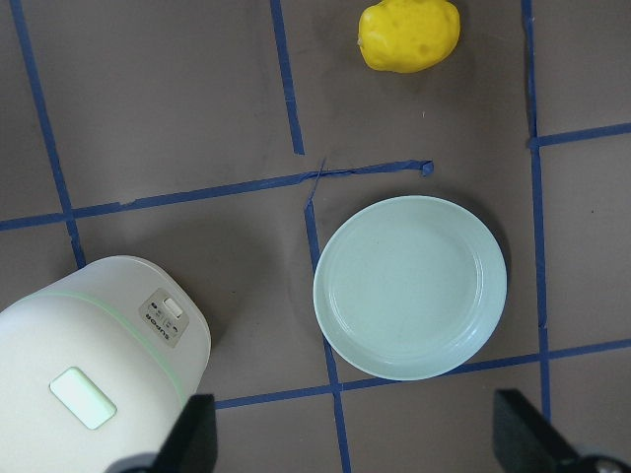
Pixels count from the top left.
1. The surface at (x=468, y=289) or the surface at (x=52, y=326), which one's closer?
The surface at (x=52, y=326)
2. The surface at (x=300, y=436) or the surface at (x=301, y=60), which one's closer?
The surface at (x=301, y=60)
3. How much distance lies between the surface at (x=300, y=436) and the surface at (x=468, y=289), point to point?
~25.7 cm
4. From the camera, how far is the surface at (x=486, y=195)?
~47.6 cm
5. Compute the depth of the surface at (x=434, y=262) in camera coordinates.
~48.2 cm
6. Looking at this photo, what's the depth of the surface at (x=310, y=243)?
~48.2 cm
